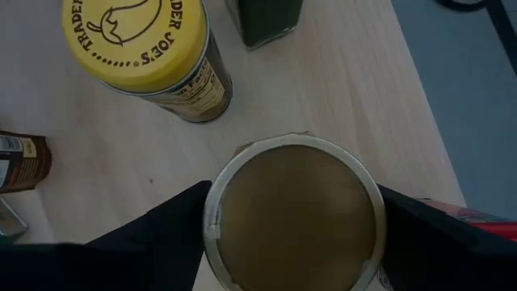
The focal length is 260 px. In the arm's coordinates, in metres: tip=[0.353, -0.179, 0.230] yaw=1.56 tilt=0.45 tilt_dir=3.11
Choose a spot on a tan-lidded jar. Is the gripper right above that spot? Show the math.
Tan-lidded jar: at (292, 213)
Going straight down, the gripper lands at: (286, 191)
Error right in the image ≈ -0.001 m
Error up in the image ≈ -0.005 m
Image right, in the arm's axes = (cos(yaw), sin(yaw)) = (cos(1.56), sin(1.56)) = (0.011, 1.000)
Image up, in the arm's axes = (-sin(yaw), cos(yaw)) = (-1.000, 0.011)
Move = error right × image right + error up × image up = -0.001 × (0.011, 1.000) + (-0.005) × (-1.000, 0.011) = (0.005, -0.001) m
New position = tip + move = (0.353, -0.179) + (0.005, -0.001) = (0.358, -0.180) m
Length of the move = √(0.005² + (-0.001)²) = 0.005 m
Lined up (within 0.02 m)? 0.005 < 0.02, so yes
